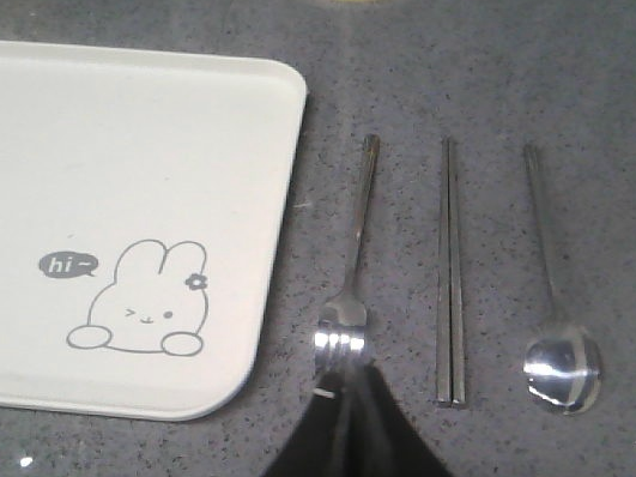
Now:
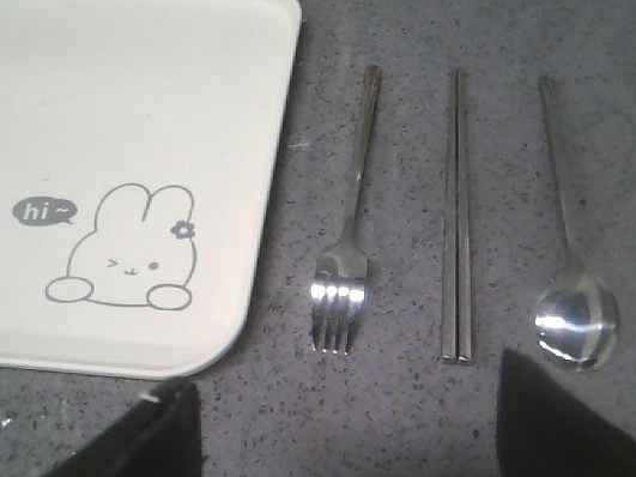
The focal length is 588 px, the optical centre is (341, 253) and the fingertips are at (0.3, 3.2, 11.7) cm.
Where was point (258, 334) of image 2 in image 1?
[264, 379]
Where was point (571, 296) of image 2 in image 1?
[558, 344]
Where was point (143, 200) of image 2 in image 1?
[159, 255]
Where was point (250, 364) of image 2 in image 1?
[257, 407]
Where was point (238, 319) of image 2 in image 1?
[247, 365]
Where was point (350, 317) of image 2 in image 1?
[350, 362]
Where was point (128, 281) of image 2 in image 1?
[144, 329]
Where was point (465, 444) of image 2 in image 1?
out of view
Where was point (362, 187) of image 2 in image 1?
[362, 243]
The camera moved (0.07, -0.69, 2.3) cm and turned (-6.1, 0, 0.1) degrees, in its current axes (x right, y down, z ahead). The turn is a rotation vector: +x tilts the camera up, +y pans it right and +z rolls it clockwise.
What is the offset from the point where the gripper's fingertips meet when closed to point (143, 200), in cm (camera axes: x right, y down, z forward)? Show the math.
Same point in image 1: (159, 255)
Lens distortion: small
Corrected for the turn = (159, 255) rotated by (6.1, 0, -0.1) degrees = (158, 193)
Parallax in x = 158 - 143 = 15 px
Pixels from centre = 158 - 341 = -183 px
Depth = (focal length * move right - pixels from centre * move ahead) / parallax = (588 * 0.07 - (-183) * 2.3) / 15 = (41.16 - (-420.9)) / 15 = 462.06 / 15 = 30.8 cm
Right of the camera = (x - centre x) * depth / focal length = (143 - 341) * 30.8 / 588 = -10.4 cm
Down from the camera = (y - centre y) * depth / focal length = (200 - 253) * 30.8 / 588 = -2.8 cm
Offset = (right, down, depth) - fingertips = (-10.4, -2.8, 30.8) - (0.3, 3.2, 11.7) = (-10.7, -6.0, 19.1) cm
If I closed now, would that point be between the fingertips? no
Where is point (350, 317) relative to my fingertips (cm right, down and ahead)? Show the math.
Same point in image 1: (350, 362)
Lens distortion: small
Corrected for the turn = (350, 362) rotated by (6.1, 0, -0.1) degrees = (350, 298)
Parallax in y = 298 - 317 = -19 px
Pixels from centre = 298 - 253 = 45 px
Depth = (focal length * move down - pixels from centre * move ahead) / parallax = (588 * (-0.69) - 45 * 2.3) / (-19) = (-405.72 - 103.5) / (-19) = -509.22 / (-19) = 26.8 cm
Right of the camera = (x - centre x) * depth / focal length = (350 - 341) * 26.8 / 588 = 0.4 cm
Down from the camera = (y - centre y) * depth / focal length = (317 - 253) * 26.8 / 588 = 2.9 cm
Offset = (right, down, depth) - fingertips = (0.4, 2.9, 26.8) - (0.3, 3.2, 11.7) = (0.1, -0.3, 15.1) cm
If I closed now, would that point be between the fingertips? no
